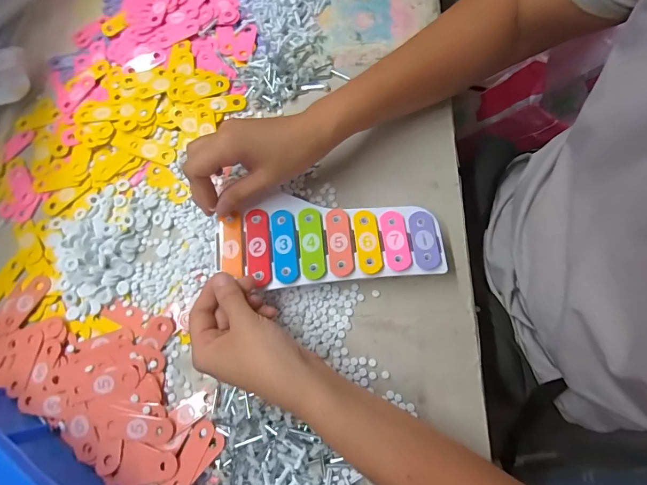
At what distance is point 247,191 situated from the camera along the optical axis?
35.3 centimetres

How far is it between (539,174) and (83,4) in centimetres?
68.0

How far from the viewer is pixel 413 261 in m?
0.35

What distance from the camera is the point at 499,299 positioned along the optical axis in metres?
0.44

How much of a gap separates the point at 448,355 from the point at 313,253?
0.17 meters

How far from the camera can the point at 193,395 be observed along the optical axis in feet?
1.23

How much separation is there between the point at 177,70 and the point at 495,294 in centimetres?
48.6

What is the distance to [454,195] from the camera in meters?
0.41

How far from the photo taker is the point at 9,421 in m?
0.34

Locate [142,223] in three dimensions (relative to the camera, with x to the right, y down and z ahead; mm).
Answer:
(-210, -22, 427)

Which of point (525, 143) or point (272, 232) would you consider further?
point (525, 143)

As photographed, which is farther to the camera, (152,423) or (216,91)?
(216,91)

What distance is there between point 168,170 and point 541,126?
551mm

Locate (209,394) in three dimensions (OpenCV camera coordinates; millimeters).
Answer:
(-116, 155, 373)

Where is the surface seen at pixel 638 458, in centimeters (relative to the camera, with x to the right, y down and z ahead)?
(49.7, 34.1, 57.7)

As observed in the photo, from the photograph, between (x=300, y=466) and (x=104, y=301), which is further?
(x=104, y=301)

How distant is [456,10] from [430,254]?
250 millimetres

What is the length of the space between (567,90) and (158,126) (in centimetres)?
78.6

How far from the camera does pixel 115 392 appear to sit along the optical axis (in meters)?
0.36

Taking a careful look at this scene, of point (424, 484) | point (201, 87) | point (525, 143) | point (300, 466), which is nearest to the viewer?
point (424, 484)

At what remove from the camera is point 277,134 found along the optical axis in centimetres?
33.8

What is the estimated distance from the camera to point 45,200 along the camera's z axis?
45.3cm

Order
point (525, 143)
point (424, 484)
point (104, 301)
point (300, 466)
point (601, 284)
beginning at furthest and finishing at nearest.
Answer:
point (525, 143) > point (104, 301) > point (300, 466) > point (601, 284) > point (424, 484)
